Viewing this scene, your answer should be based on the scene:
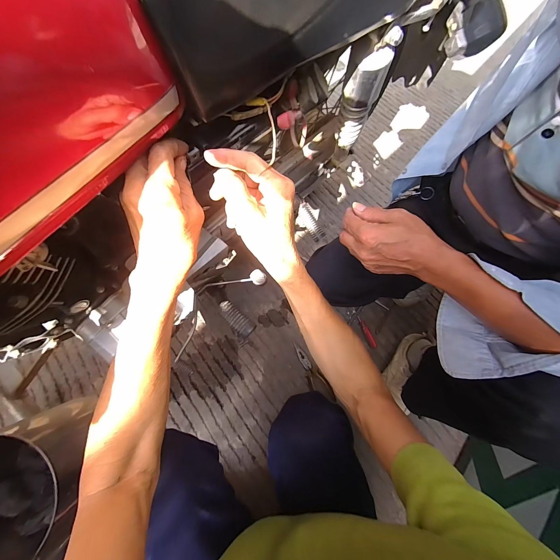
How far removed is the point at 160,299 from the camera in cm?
24.5

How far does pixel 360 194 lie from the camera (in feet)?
3.132

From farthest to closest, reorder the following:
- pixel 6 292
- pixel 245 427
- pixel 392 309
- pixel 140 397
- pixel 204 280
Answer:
pixel 392 309 > pixel 245 427 > pixel 204 280 > pixel 6 292 > pixel 140 397

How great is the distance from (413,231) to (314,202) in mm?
677

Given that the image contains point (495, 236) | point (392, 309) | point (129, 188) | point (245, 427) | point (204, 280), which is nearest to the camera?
point (129, 188)

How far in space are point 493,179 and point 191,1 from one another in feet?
1.430

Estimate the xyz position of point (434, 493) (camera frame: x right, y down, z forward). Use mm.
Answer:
(129, 179, 210)

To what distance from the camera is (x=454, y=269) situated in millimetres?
292

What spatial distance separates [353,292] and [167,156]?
1.434 feet

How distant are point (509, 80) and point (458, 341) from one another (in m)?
0.316

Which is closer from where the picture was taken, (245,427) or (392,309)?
(245,427)

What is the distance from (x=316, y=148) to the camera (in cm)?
53.1

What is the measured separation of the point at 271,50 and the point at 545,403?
1.470 ft

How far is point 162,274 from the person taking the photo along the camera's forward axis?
24.2cm

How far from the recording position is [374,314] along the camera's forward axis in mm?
775

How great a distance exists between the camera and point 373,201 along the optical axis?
3.099 ft

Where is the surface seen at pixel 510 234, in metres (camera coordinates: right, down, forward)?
(0.371, -0.073, 0.405)

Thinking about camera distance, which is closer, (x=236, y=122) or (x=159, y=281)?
(x=159, y=281)

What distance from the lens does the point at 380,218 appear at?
334 mm

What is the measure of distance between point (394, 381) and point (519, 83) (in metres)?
0.600

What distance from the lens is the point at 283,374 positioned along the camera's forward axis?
2.336 feet

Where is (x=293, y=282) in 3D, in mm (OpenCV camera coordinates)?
(14, 3, 264)

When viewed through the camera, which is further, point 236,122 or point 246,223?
point 236,122
